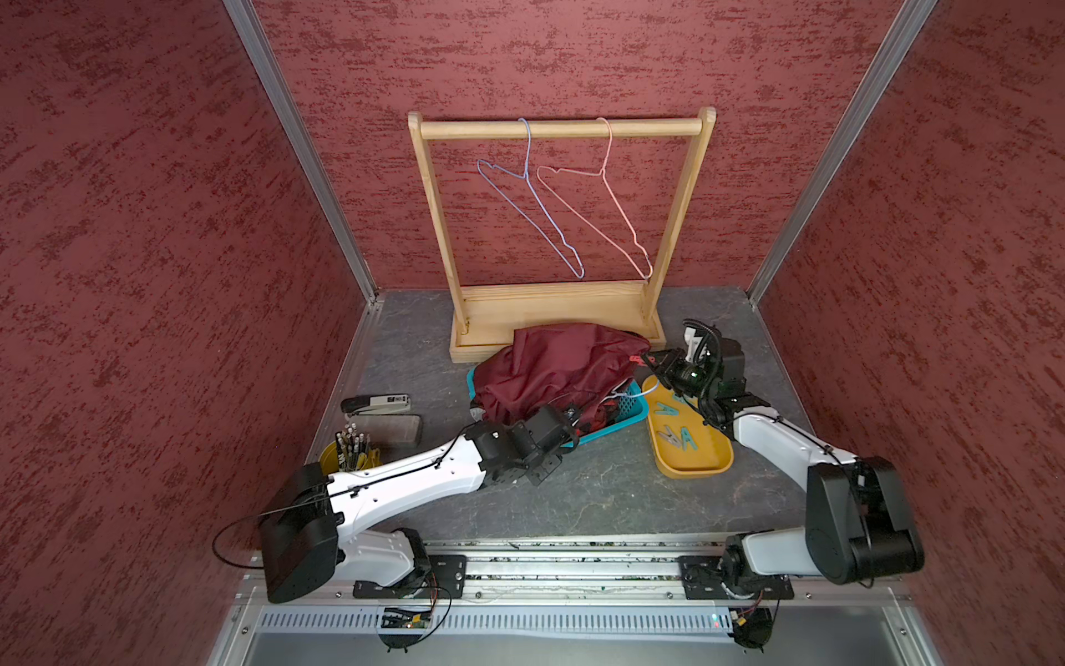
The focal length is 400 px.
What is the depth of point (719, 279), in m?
1.228
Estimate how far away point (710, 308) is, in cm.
120.2
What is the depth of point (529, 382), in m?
0.827
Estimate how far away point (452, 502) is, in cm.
84.8
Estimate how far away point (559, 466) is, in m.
0.704
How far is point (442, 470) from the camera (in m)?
0.500
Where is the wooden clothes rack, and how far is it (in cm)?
(479, 314), 117.9 cm
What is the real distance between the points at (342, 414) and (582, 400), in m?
0.587
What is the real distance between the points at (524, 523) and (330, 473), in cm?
48.1
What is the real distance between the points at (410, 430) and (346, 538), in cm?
49.4
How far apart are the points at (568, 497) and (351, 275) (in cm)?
86.2
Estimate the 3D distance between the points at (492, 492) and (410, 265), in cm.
69.8
